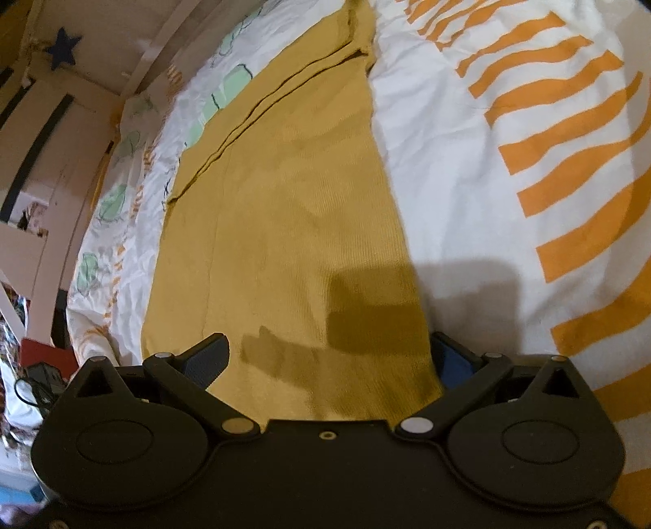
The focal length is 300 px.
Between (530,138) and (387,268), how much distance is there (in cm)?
9.9

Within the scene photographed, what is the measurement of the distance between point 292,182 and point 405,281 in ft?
0.414

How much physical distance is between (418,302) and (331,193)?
0.094m

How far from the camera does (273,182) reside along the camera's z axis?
9.43 inches

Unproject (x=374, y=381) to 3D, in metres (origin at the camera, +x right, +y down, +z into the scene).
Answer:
(0.021, 0.053, 0.133)

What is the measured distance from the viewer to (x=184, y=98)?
0.780 m

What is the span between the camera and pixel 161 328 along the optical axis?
33.0cm

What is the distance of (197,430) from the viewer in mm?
52

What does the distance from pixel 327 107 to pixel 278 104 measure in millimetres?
90

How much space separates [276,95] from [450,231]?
0.870 ft

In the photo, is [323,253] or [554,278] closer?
[554,278]

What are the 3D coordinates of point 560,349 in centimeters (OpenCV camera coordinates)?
(8.6, 3.0, 8.5)

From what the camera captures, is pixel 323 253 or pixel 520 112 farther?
pixel 323 253

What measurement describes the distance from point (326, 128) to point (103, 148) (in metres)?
1.444

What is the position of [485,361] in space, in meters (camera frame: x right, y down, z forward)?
(0.051, 0.030, 0.086)

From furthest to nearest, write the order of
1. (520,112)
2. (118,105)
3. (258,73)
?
(118,105)
(258,73)
(520,112)

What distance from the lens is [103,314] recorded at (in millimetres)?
634

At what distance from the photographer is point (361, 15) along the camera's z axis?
250mm

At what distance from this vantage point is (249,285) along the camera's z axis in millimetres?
220

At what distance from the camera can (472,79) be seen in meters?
0.148

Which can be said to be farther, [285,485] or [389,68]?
[389,68]

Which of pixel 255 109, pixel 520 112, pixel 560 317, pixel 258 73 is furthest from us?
pixel 258 73

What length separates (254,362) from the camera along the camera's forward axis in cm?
19.1
